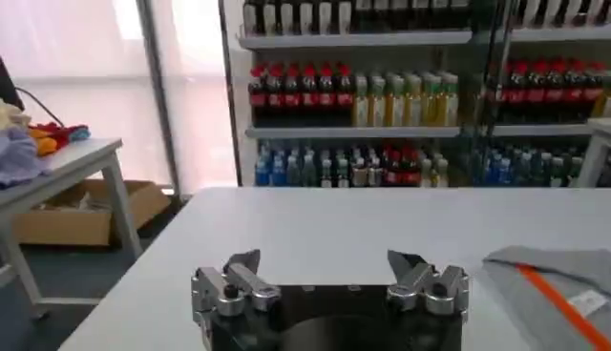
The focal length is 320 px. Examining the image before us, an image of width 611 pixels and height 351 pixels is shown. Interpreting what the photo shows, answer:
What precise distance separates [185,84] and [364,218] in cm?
173.8

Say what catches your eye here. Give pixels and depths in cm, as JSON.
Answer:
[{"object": "shirt", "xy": [554, 280], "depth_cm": 36.4}]

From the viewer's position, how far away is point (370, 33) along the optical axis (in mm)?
1197

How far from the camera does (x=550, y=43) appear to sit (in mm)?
1446

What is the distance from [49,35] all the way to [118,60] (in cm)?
42.3

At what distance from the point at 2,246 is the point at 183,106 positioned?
43.73 inches

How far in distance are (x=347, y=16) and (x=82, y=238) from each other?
1.78m

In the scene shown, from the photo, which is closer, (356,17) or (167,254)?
(167,254)

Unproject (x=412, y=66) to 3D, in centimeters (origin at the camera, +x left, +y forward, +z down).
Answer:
(-52.2, 154.1, -55.7)

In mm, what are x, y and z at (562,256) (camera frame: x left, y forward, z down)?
(-332, 405, 99)

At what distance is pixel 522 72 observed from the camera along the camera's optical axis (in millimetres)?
1244

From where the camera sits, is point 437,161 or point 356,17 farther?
point 437,161

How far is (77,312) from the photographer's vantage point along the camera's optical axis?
1340 millimetres

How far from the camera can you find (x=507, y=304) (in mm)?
333

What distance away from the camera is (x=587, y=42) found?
1.45m

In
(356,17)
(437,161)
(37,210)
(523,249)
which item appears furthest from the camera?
(37,210)

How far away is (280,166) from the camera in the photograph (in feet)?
4.58

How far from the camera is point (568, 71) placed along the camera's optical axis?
123.3 cm
